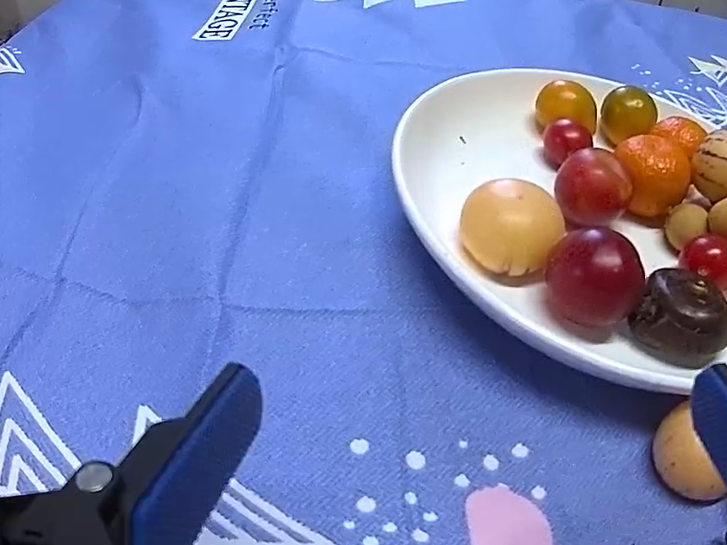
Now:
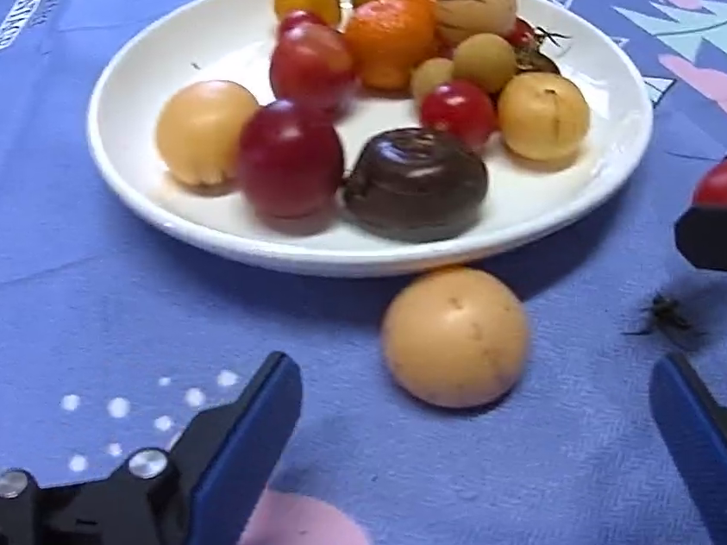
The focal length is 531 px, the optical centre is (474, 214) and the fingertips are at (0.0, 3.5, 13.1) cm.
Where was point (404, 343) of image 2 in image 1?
[677, 451]
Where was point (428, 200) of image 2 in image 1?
[705, 340]
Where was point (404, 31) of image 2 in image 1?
[672, 174]
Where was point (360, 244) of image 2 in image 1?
[639, 361]
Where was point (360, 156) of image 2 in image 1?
[647, 286]
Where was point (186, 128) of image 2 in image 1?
[498, 222]
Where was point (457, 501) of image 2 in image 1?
out of view
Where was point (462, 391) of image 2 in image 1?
[710, 490]
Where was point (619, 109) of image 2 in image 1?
out of view
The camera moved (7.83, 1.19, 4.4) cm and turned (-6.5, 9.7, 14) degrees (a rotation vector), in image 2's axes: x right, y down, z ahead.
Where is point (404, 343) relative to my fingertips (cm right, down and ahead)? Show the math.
Match in image 1: (677, 451)
Lens distortion: too large to triangulate
Depth by eye ~ 13.6 cm
Right of the camera = (x - centre x) * depth / focal length = (404 - 474) * 13.6 / 531 = -1.8 cm
Down from the camera = (y - centre y) * depth / focal length = (343 - 214) * 13.6 / 531 = 3.3 cm
From the fingertips = (right, down, depth) - fingertips = (-1.8, 3.3, 13.6) - (0.0, 3.5, 13.1) = (-1.8, -0.2, 0.5) cm
If I closed now, would that point be between the fingertips? maybe
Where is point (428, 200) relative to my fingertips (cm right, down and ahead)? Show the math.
Match in image 1: (705, 340)
Lens distortion: too large to triangulate
Depth by eye ~ 17.0 cm
Right of the camera = (x - centre x) * depth / focal length = (428 - 474) * 17.0 / 531 = -1.5 cm
Down from the camera = (y - centre y) * depth / focal length = (200 - 214) * 17.0 / 531 = -0.4 cm
From the fingertips = (right, down, depth) - fingertips = (-1.5, -0.4, 17.0) - (0.0, 3.5, 13.1) = (-1.5, -3.9, 3.9) cm
If I closed now, would that point be between the fingertips? no
